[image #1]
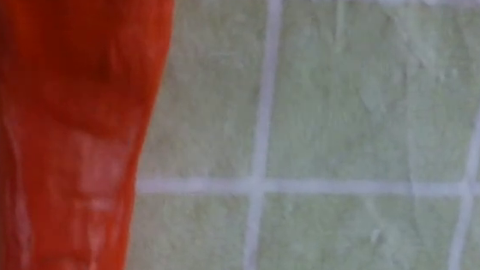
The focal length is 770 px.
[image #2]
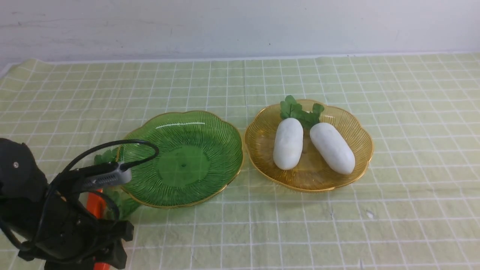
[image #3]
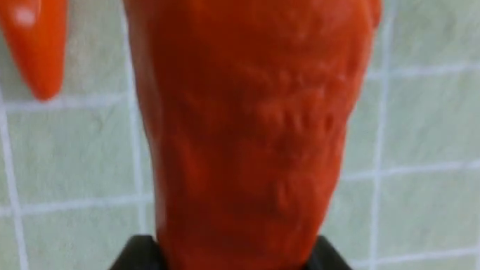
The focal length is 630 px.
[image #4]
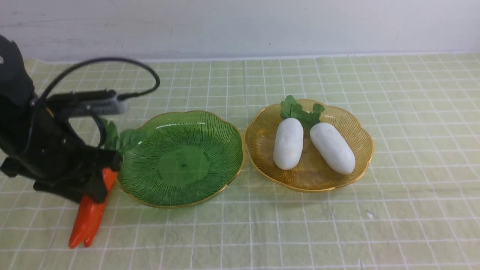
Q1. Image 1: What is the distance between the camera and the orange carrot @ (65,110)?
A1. Roughly 4.6 inches

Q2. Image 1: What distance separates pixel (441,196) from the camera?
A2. Roughly 6.7 inches

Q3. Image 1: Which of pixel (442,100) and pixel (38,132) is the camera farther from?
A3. Pixel (442,100)

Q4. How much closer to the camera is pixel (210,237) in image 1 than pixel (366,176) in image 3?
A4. 3.9 inches

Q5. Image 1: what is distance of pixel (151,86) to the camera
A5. Roughly 4.7 inches

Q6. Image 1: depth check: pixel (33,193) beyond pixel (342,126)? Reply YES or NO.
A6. NO

